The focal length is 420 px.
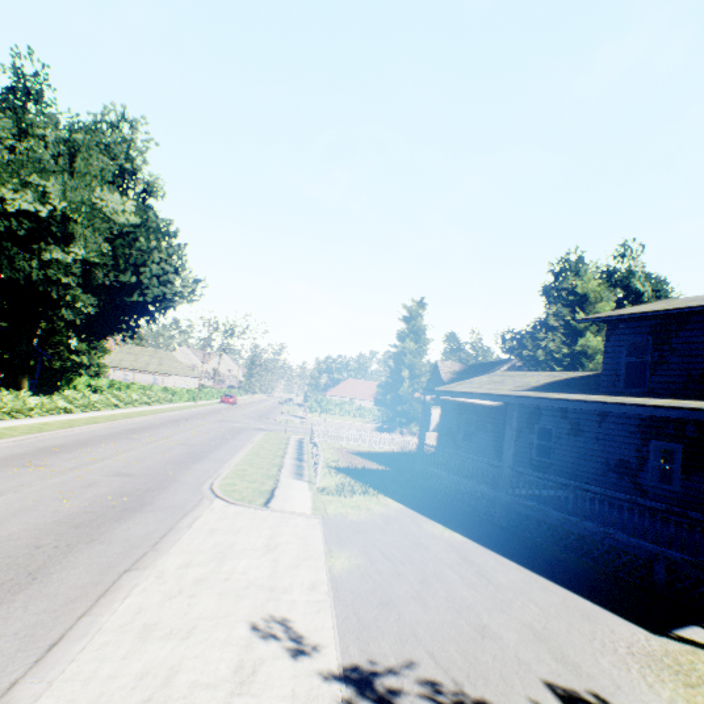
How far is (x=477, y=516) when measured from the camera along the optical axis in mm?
14461

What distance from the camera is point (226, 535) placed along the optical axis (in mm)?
9664

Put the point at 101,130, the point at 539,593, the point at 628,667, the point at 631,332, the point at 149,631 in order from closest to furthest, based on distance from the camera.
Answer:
1. the point at 149,631
2. the point at 628,667
3. the point at 539,593
4. the point at 631,332
5. the point at 101,130

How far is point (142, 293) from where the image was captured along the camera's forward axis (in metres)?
33.6

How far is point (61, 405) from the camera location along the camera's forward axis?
90.4 feet

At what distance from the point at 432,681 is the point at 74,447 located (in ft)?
58.5

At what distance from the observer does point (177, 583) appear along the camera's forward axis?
710 cm

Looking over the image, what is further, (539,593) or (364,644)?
(539,593)

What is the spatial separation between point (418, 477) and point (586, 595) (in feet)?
32.3

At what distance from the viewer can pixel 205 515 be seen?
11.0 meters

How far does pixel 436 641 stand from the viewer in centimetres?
631

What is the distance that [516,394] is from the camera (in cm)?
1417

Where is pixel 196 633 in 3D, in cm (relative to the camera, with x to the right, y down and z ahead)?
(-214, 391, 572)

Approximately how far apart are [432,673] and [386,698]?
90cm

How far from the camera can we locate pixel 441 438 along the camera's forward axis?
24785 millimetres

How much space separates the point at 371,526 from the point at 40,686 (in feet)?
27.7

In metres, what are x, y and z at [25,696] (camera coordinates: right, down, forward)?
(-3.42, 3.64, 4.39)

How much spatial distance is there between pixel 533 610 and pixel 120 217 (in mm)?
33536

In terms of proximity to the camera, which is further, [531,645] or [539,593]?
[539,593]

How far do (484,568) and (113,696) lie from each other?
7.83m

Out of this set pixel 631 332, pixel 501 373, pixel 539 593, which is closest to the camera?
pixel 539 593

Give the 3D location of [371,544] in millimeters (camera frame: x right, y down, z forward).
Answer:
(499, 4882, 10354)

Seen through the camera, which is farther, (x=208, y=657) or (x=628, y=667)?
(x=628, y=667)
